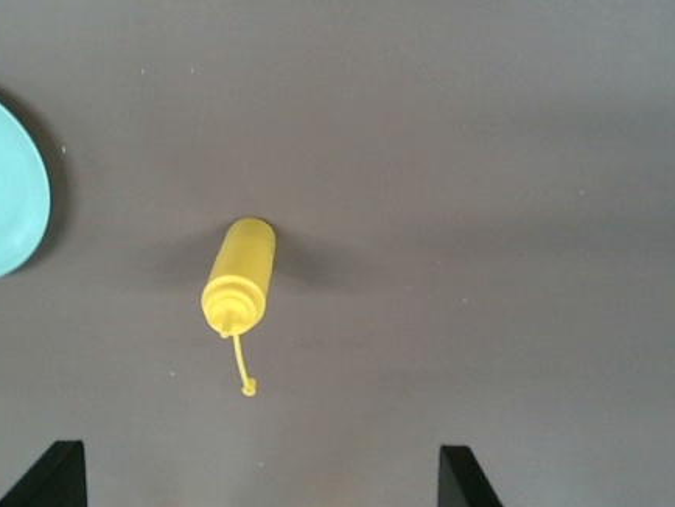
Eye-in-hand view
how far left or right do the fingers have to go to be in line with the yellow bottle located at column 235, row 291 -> left 3.9 cm
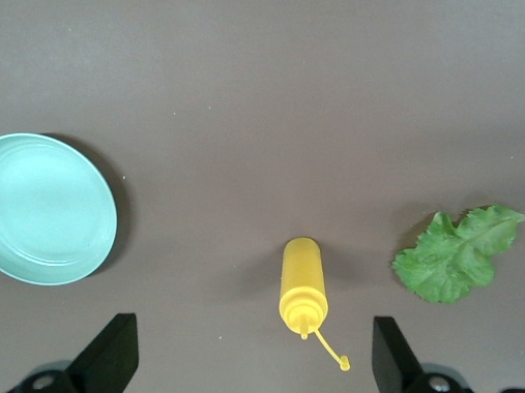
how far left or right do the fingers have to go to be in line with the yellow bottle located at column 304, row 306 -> right 3.1 cm
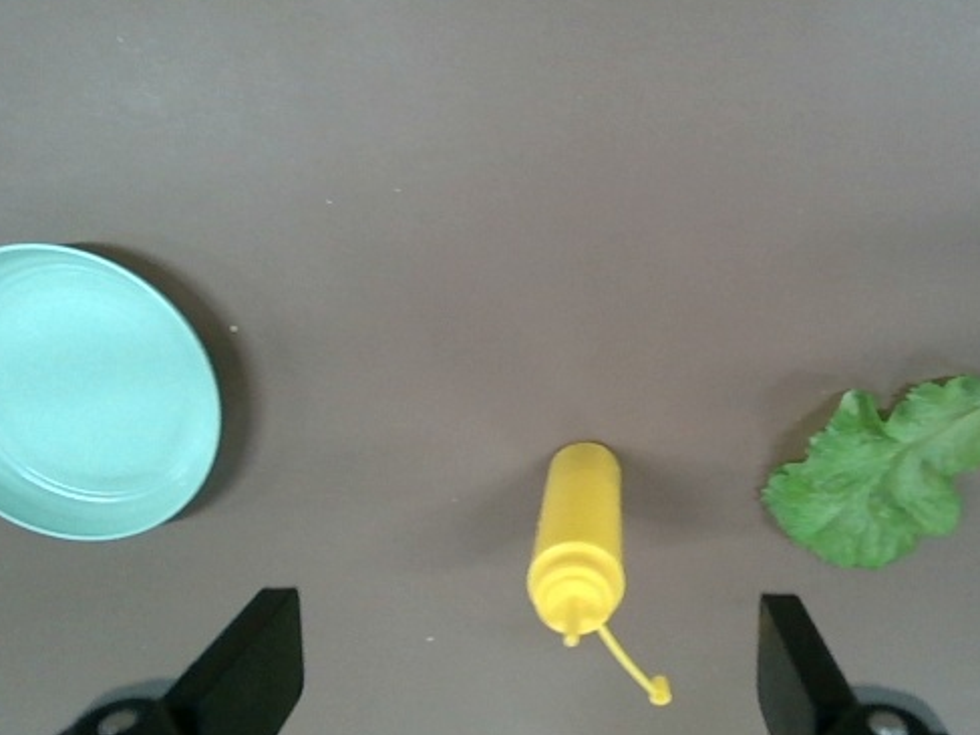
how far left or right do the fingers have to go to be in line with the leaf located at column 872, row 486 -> right 19.7 cm
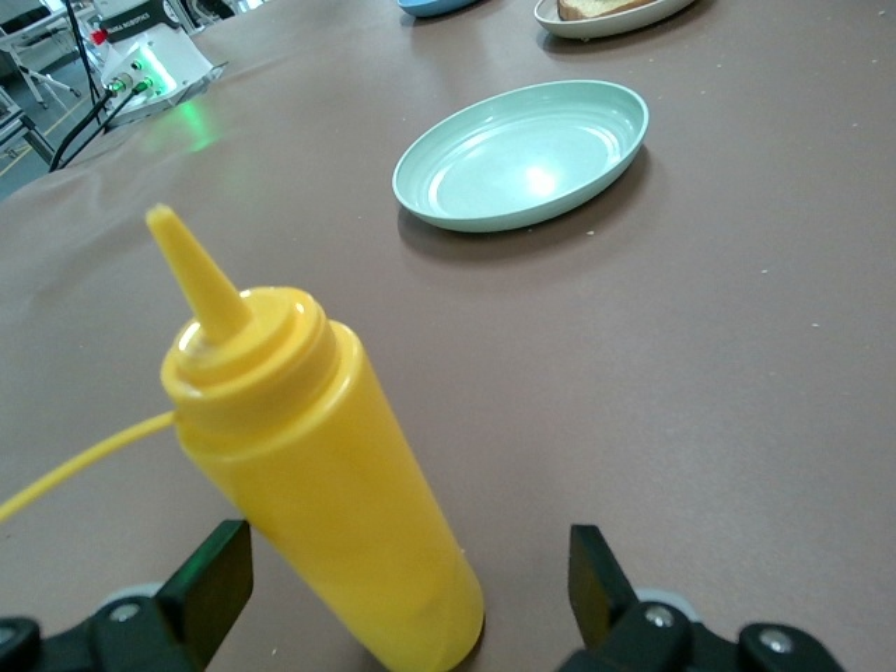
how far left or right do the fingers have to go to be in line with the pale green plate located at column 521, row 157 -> right 7.0 cm
